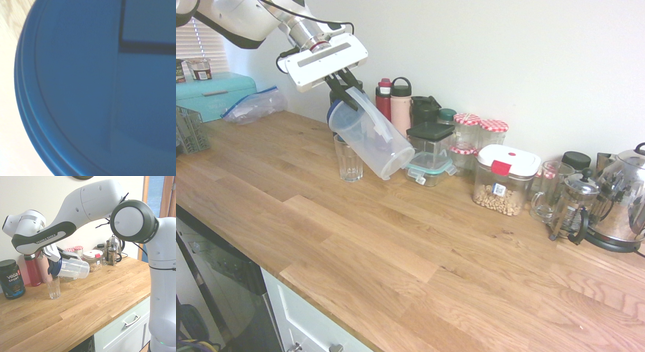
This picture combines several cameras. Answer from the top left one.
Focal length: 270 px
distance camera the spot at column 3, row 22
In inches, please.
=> Approximately 13in.
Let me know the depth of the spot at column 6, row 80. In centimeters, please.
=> Approximately 37cm.
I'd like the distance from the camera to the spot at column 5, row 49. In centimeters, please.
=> Approximately 34cm.
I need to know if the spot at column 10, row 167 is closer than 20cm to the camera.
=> Nope.
